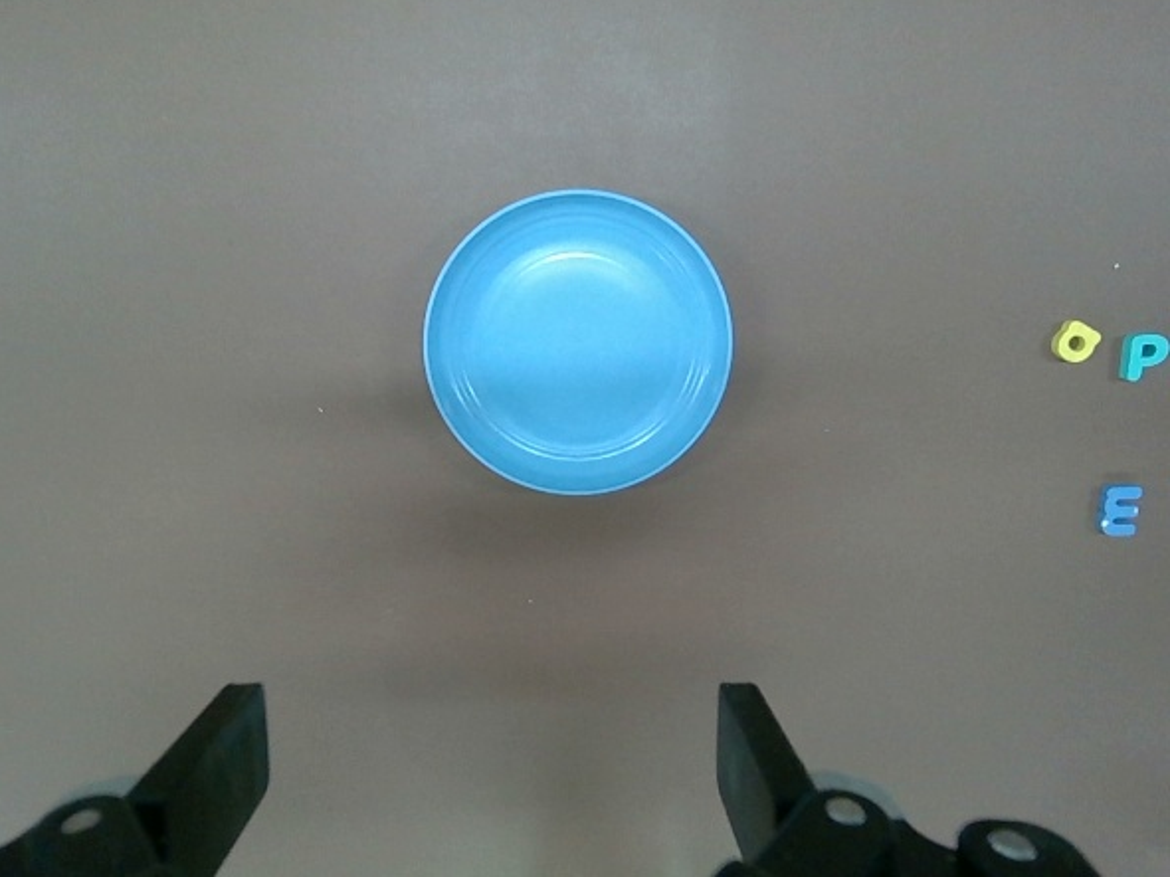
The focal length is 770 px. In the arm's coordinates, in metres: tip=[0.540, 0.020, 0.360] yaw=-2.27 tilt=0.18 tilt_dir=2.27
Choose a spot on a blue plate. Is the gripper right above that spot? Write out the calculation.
Blue plate: pixel (581, 343)
Spot straight below the gripper: (542, 363)
Offset right in the image ≈ 0.025 m
Offset up in the image ≈ 0.013 m
Image right, in the arm's axes = (cos(yaw), sin(yaw)) = (cos(-2.27), sin(-2.27)) = (-0.644, -0.765)
Image up, in the arm's axes = (-sin(yaw), cos(yaw)) = (0.765, -0.644)
Move = offset right * image right + offset up * image up = 0.025 * (-0.644, -0.765) + 0.013 * (0.765, -0.644) = (-0.006, -0.027) m
New position = tip + move = (0.540, 0.020) + (-0.006, -0.027) = (0.534, -0.007) m
Length of the move = sqrt((-0.006)^2 + (-0.027)^2) = 0.028 m
Lined up (within 0.02 m)? 0.028 >= 0.02, so no
